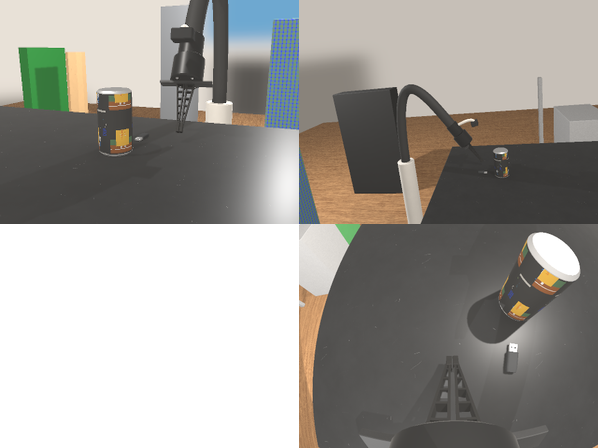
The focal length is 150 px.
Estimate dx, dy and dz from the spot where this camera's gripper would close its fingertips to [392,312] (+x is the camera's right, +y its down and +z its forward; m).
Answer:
(-0.092, -0.066, 0.043)

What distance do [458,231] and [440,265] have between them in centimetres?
10.7

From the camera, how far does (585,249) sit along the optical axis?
269 mm

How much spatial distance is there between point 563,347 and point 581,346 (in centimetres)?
5.0

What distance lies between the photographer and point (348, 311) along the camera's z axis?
0.759 feet

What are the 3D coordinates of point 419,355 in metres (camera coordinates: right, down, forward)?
(-0.040, 0.027, 0.210)

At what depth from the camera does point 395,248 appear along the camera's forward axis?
10.38 inches

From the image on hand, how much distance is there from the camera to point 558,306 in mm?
223

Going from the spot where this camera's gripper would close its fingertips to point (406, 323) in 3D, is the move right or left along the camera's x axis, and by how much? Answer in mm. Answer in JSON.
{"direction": "left", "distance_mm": 66}

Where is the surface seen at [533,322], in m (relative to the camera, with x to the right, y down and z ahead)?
(0.134, -0.022, 0.217)

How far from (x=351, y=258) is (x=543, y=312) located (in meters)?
0.400

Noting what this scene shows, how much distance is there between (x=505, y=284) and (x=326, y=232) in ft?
4.454

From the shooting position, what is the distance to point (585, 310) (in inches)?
8.69

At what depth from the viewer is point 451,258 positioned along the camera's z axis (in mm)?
250

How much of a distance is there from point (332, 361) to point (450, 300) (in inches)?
8.95

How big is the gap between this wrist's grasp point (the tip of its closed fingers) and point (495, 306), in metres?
0.108

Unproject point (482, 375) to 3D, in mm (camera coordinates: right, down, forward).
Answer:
(46, 55, 200)

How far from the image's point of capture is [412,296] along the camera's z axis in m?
0.233

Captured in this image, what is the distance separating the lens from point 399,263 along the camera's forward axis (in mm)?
252

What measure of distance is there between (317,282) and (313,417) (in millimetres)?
1298

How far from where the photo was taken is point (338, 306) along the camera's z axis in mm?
236
